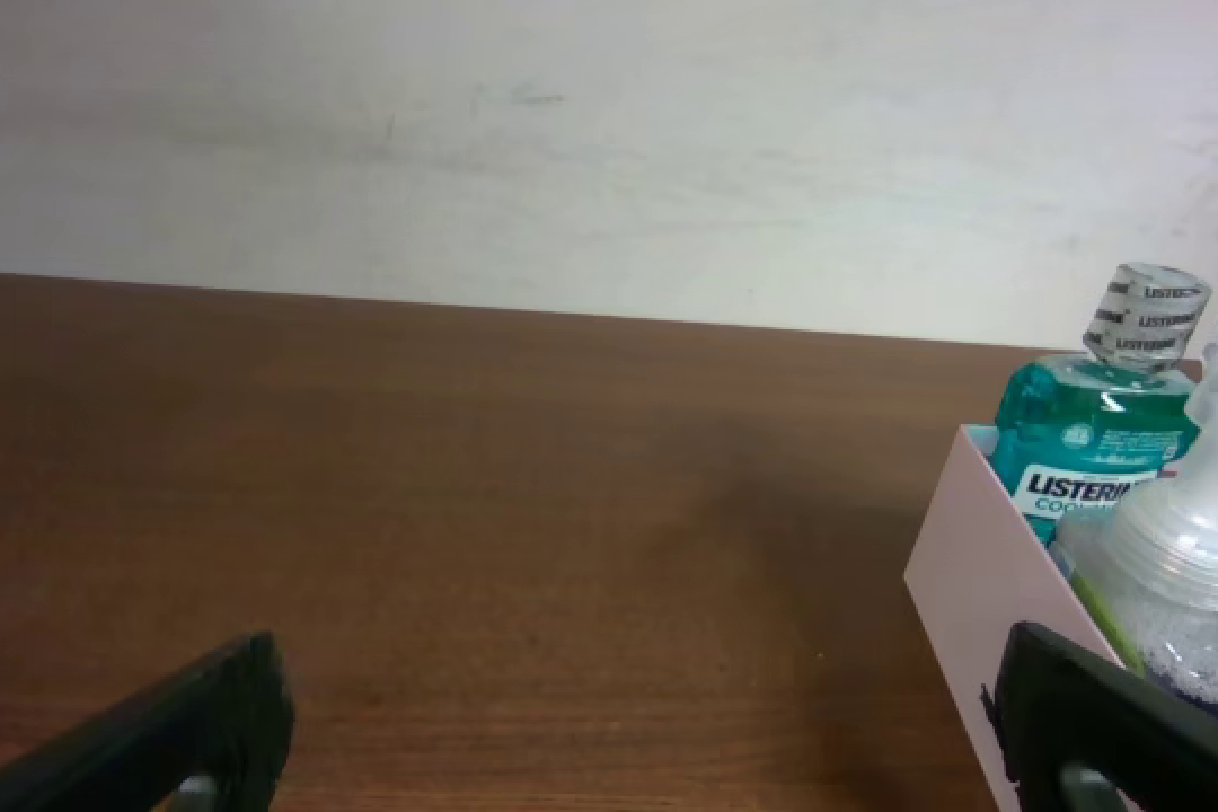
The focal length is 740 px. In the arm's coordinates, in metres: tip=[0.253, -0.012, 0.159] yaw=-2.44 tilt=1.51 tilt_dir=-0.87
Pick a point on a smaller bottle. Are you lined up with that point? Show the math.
Smaller bottle: pixel (1171, 562)
Where the gripper would land if it went straight down: below the image
Gap right in the image ≈ 0.161 m
Gap up in the image ≈ 0.098 m
Image right, in the arm's axes = (cos(yaw), sin(yaw)) = (cos(-2.44), sin(-2.44)) = (-0.764, -0.645)
Image up, in the arm's axes = (-sin(yaw), cos(yaw)) = (0.645, -0.764)
Move = gap right × image right + gap up × image up = 0.161 × (-0.764, -0.645) + 0.098 × (0.645, -0.764) = (-0.060, -0.179) m
Target = tip + move = (0.253, -0.012) + (-0.060, -0.179) = (0.193, -0.191) m
Distance to move = √((-0.060)² + (-0.179)²) = 0.189 m
Lined up (within 0.02 m)? 0.189 ≥ 0.02, so no
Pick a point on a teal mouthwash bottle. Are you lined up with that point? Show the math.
Teal mouthwash bottle: pixel (1095, 427)
Where the gripper would land if it went straight down: below the image
Gap right in the image ≈ 0.178 m
Gap up in the image ≈ 0.175 m
Image right, in the arm's axes = (cos(yaw), sin(yaw)) = (cos(-2.44), sin(-2.44)) = (-0.764, -0.645)
Image up, in the arm's axes = (-sin(yaw), cos(yaw)) = (0.645, -0.764)
Move = gap right × image right + gap up × image up = 0.178 × (-0.764, -0.645) + 0.175 × (0.645, -0.764) = (-0.023, -0.249) m
Target = tip + move = (0.253, -0.012) + (-0.023, -0.249) = (0.230, -0.261) m
Distance to move = √((-0.023)² + (-0.249)²) = 0.250 m
Lined up (within 0.02 m)? 0.250 ≥ 0.02, so no
